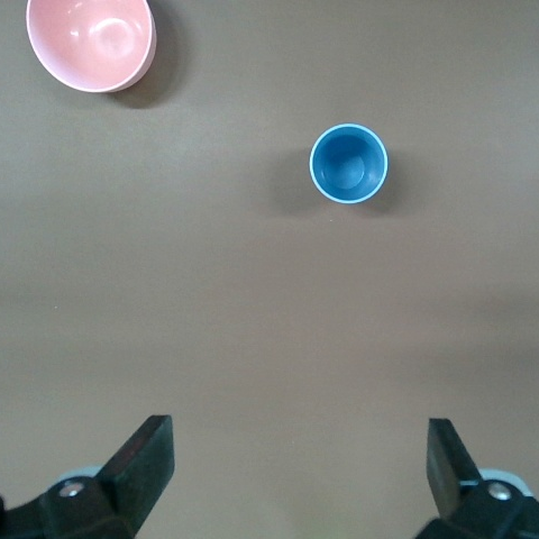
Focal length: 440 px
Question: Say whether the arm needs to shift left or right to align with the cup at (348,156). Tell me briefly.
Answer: Going by the photo, right.

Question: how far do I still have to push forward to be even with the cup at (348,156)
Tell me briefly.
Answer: About 38.8 centimetres.

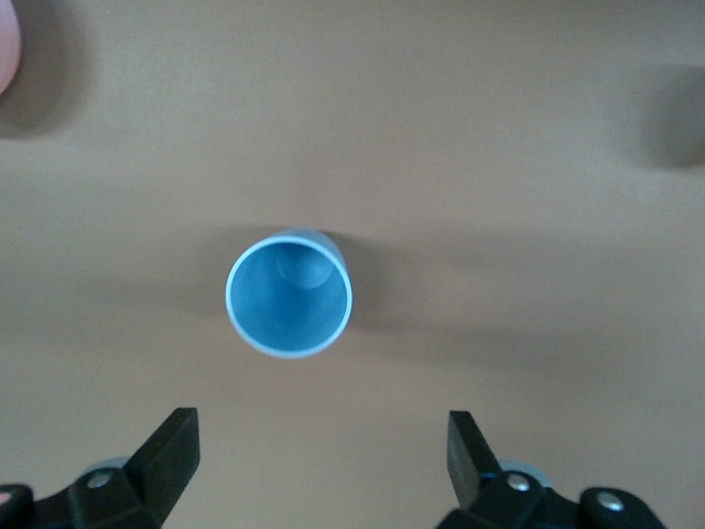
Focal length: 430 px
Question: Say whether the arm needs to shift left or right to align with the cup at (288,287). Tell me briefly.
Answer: Going by the photo, left.

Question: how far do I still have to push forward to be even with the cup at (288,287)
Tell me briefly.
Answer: About 20.2 centimetres.

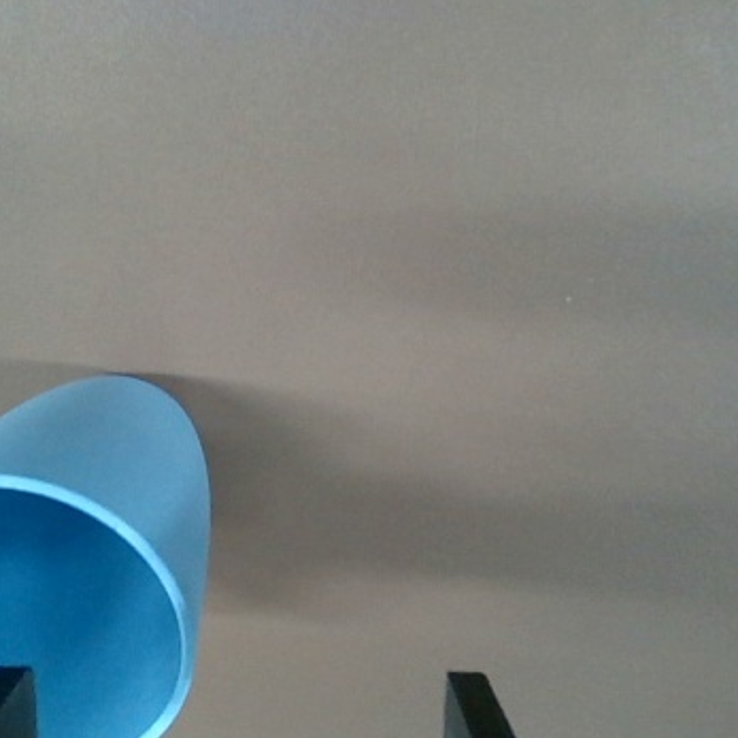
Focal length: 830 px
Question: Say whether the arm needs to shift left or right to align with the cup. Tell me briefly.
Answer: Going by the photo, left.

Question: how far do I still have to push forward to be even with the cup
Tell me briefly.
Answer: About 7.5 centimetres.

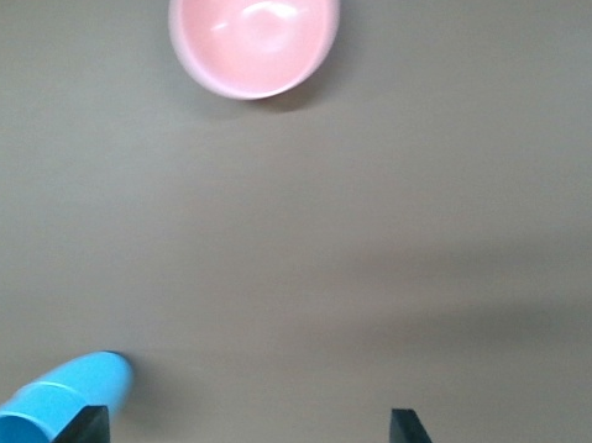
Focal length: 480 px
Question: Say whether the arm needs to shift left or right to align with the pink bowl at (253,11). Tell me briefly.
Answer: Going by the photo, left.

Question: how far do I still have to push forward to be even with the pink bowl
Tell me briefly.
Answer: About 30.2 centimetres.

